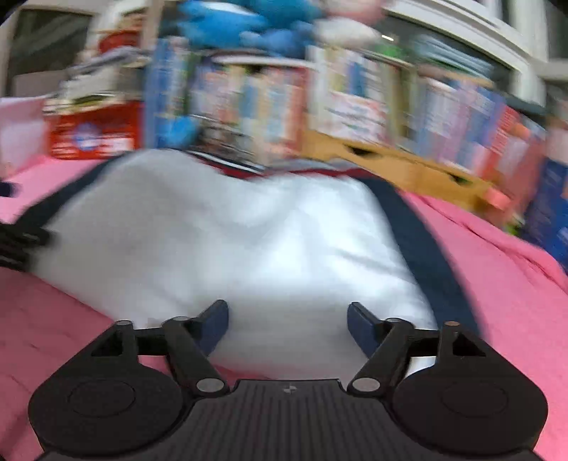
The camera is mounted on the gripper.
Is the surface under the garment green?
No, the surface under the garment is pink.
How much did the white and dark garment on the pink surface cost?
The photo doesn't show a price, so I can't tell what it cost.
So how far away from us is the spot at (x=312, y=82) in this picture, in inches?
I'd estimate 18.9 inches.
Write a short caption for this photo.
A white garment with dark sleeves lies on a pink surface in front of a row of books and plush toys.
